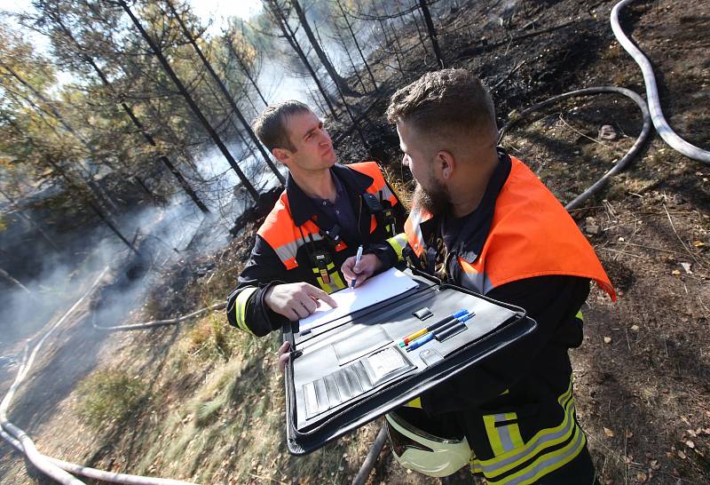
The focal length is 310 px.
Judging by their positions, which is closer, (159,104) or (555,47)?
(555,47)

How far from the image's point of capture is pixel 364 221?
252 cm

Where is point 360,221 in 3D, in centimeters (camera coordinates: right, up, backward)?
(5, 17, -250)

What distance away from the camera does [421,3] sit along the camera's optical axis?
7.16m

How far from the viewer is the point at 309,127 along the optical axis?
7.96 ft

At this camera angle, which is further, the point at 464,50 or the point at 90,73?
the point at 90,73

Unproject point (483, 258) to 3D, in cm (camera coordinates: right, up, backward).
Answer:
(55, -7, -136)

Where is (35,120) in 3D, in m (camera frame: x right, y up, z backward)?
(-12.93, 4.94, -12.73)

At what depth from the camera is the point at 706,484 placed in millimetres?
1874

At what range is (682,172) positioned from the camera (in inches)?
133

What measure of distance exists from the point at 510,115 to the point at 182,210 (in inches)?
685

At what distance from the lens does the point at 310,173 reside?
2.47 meters

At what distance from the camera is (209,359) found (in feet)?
19.5

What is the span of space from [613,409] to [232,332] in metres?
5.57

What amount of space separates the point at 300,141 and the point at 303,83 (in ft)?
108

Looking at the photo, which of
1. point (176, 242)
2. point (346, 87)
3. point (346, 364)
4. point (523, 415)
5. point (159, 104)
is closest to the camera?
point (346, 364)

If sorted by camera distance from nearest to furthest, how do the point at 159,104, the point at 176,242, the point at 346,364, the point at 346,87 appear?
the point at 346,364
the point at 159,104
the point at 176,242
the point at 346,87

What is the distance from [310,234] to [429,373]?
1.53m

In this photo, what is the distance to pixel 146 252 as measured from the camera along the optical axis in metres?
15.1

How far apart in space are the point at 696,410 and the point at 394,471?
7.33 ft

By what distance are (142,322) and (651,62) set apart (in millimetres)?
13536

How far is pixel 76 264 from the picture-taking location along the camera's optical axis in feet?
61.6

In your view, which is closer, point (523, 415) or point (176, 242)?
point (523, 415)
